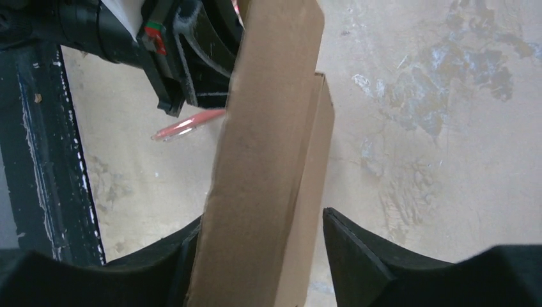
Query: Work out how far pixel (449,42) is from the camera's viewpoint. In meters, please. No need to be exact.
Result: 0.31 m.
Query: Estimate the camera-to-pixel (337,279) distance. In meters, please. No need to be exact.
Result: 0.10 m.
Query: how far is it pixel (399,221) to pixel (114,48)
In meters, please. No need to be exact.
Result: 0.32 m.
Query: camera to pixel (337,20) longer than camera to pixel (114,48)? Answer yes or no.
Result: Yes.
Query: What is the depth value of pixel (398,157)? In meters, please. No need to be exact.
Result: 0.32 m.
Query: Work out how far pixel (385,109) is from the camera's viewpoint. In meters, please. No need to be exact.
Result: 0.32 m.
